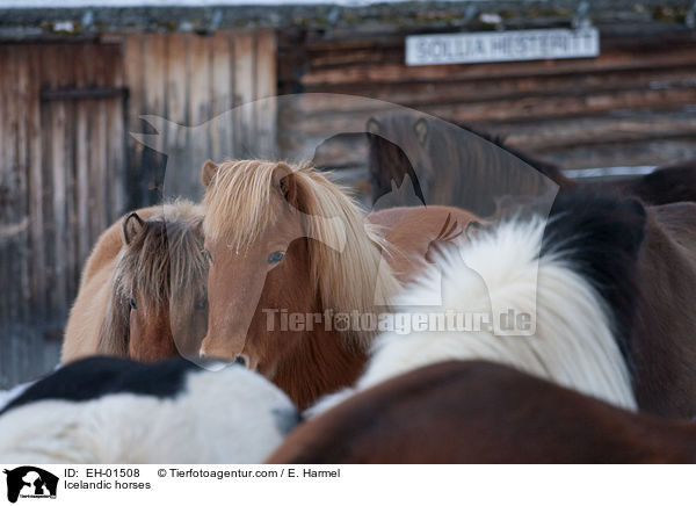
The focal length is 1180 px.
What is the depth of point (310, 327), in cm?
369.9
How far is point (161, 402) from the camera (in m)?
2.822
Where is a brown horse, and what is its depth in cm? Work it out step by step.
Position in the image: (296, 274)
Endpoints: (256, 160), (331, 390)
Apparent size = sqrt((331 - 256)^2 + (390 - 160)^2) = 242 px
Real size: about 74.0 cm
Depth = focal length * real size / apparent size = 1180 * 74.0 / 242 = 360.8 cm
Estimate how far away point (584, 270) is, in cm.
316.4
